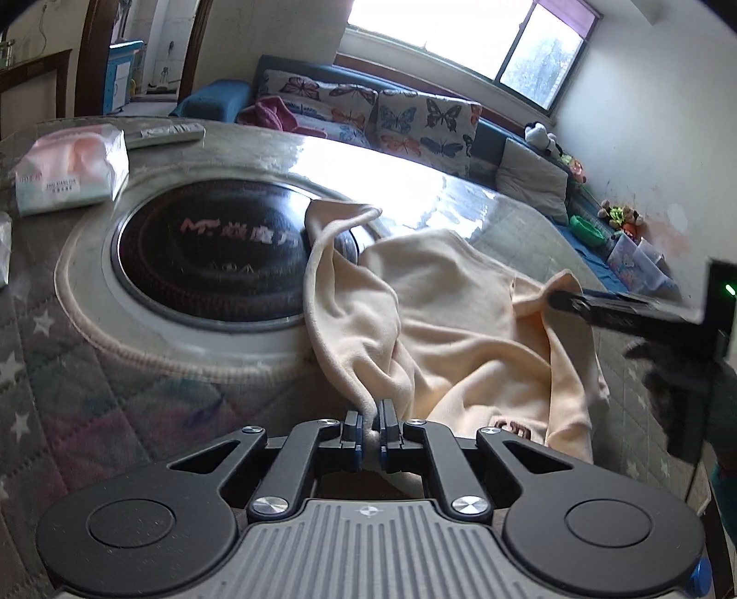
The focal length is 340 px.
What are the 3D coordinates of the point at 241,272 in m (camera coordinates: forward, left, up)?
(0.260, 0.104, 0.042)

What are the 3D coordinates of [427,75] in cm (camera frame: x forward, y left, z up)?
(213.6, -44.5, 194.4)

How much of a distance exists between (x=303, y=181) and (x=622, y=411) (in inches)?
18.63

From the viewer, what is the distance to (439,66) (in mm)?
2093

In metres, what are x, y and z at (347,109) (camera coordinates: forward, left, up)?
(1.540, 0.123, 1.121)

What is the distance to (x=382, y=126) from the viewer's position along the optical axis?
1.63 m

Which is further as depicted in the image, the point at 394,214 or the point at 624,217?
the point at 624,217

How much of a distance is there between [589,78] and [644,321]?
10.943 ft

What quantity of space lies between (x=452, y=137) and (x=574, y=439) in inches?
76.97

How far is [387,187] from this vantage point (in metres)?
0.47

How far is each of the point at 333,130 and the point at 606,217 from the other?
1.91 m

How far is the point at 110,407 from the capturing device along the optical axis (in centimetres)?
14.7

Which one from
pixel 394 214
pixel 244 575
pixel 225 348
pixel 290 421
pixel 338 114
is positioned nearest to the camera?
pixel 244 575

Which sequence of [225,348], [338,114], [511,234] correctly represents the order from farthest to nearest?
[338,114], [511,234], [225,348]

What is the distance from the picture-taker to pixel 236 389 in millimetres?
189

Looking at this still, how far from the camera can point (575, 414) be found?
0.21m

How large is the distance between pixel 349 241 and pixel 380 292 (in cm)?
9.5

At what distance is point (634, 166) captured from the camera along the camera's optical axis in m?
1.76

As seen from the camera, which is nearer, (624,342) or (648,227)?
(624,342)

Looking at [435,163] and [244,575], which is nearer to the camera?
[244,575]

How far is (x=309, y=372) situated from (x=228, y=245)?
0.14 m

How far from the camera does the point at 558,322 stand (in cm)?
28.8

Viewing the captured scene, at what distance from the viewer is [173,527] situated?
0.155ft
